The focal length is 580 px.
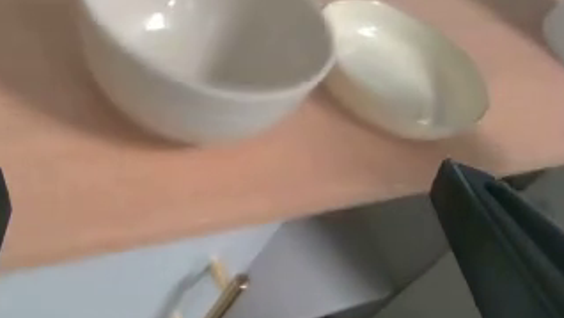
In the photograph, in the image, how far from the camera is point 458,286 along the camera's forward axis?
720 millimetres

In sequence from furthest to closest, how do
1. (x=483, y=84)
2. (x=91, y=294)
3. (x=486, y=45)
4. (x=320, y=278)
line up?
(x=320, y=278)
(x=486, y=45)
(x=483, y=84)
(x=91, y=294)

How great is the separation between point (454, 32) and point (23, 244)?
46.0 centimetres

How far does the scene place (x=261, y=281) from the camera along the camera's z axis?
71.3 centimetres

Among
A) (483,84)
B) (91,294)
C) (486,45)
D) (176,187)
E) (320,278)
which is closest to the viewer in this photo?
(176,187)

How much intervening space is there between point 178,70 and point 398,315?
56.0 centimetres

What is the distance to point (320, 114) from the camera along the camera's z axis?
370 millimetres

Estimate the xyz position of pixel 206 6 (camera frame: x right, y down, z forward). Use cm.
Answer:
(-4.7, -9.2, 35.8)

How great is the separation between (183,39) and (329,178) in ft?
0.41

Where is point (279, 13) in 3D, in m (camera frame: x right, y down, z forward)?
(-0.003, -0.084, 0.351)

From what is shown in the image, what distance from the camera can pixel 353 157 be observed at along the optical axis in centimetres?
35.0

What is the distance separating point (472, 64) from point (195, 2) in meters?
0.23

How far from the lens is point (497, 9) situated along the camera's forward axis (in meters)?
0.67

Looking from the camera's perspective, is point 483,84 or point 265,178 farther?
point 483,84

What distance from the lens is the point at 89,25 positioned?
263 millimetres

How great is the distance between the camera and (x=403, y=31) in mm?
483

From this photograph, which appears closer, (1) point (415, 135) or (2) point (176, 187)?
(2) point (176, 187)

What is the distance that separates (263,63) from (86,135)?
12.2cm

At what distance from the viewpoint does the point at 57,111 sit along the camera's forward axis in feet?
0.90

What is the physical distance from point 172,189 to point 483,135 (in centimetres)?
25.6

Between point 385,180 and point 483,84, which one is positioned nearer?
point 385,180

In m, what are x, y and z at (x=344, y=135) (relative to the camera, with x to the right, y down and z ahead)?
(0.036, -0.013, 0.364)

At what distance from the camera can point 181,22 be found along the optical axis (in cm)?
35.6
